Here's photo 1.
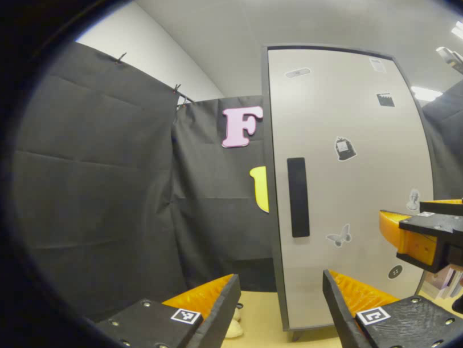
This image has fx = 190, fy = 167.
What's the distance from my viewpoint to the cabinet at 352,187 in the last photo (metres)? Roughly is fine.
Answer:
0.28 m
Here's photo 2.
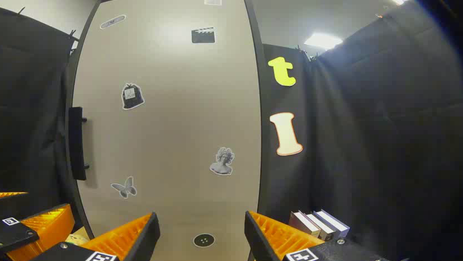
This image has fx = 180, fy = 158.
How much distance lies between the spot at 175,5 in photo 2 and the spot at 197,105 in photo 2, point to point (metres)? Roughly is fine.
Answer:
0.27 m
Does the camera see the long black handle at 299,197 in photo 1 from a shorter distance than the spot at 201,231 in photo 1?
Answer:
yes
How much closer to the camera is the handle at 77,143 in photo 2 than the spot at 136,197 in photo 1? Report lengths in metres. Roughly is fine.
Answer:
0.64 m
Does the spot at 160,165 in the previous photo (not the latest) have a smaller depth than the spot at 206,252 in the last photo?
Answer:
no
